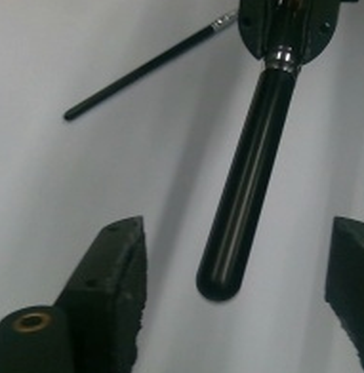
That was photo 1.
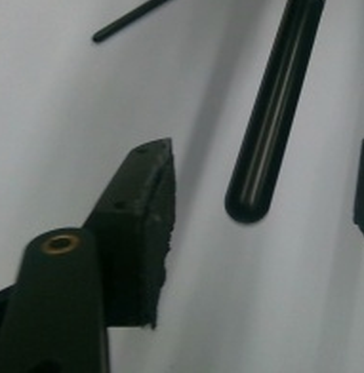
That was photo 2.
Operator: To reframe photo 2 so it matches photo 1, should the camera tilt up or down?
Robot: Up
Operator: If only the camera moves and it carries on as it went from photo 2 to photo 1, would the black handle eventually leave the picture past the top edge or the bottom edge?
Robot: The bottom edge
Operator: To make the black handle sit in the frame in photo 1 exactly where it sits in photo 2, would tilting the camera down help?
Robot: Yes
